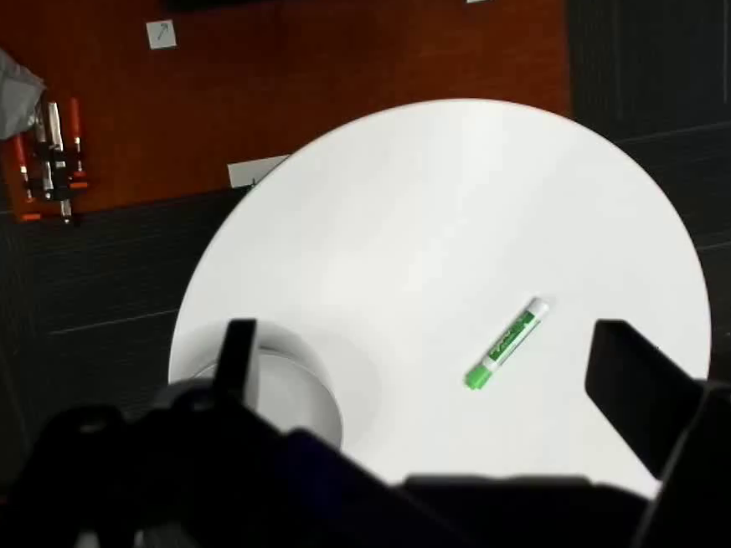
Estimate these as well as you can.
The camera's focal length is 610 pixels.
Question: Is it pixel 59,57 or pixel 495,450 that's closer to the camera?
Answer: pixel 495,450

Question: Which is nearer to us in this shot, pixel 380,106 or pixel 460,464?
Answer: pixel 460,464

Question: How far does pixel 565,115 lie from the point of view of this shot in cm? Roughly is fine. Don't use digits.
Answer: one hundred forty-four centimetres

Question: please estimate depth for pixel 148,326
In cm, please. Roughly is fine. Don't use digits.
Answer: one hundred thirty-three centimetres

Question: For this image, determine the depth of pixel 697,165. In cm, please. Roughly is fine. Don't use digits.
Answer: one hundred fifty-five centimetres

Question: For the log: distance between pixel 59,57 and pixel 565,115 in cm? Roughly is fine. Don't use digits.
Answer: one hundred ten centimetres

